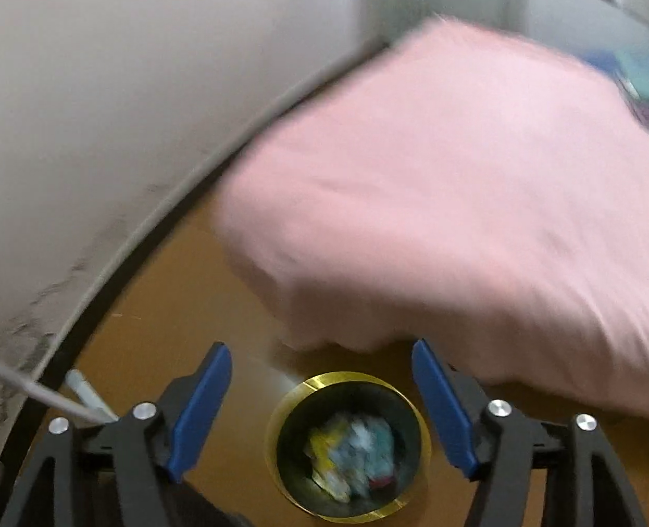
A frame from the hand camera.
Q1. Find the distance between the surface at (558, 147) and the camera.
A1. 58.4 cm

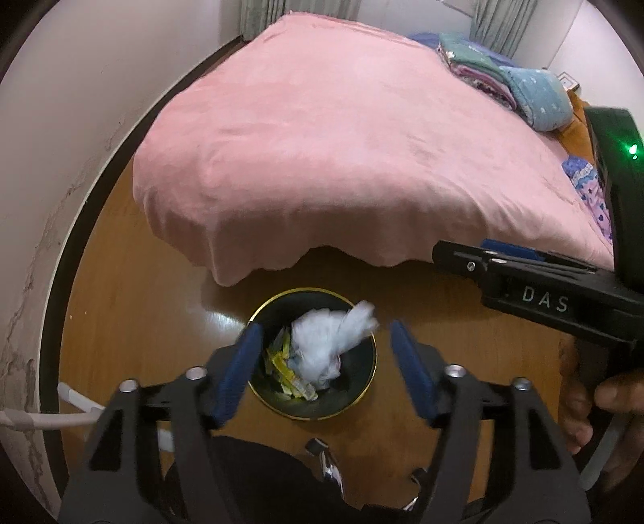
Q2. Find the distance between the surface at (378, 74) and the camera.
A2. 66.1 cm

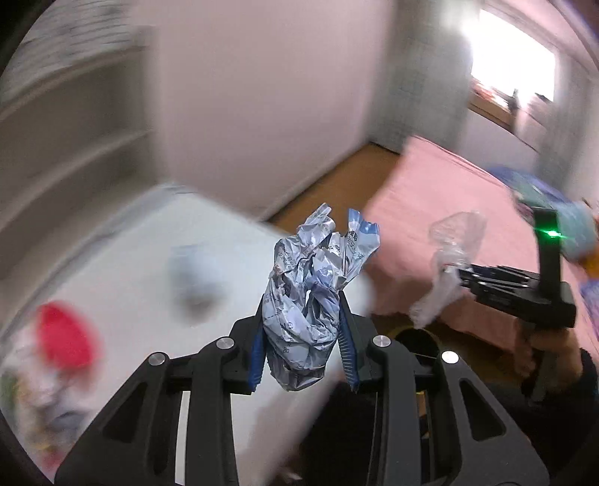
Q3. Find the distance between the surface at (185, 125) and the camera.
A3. 57.4 cm

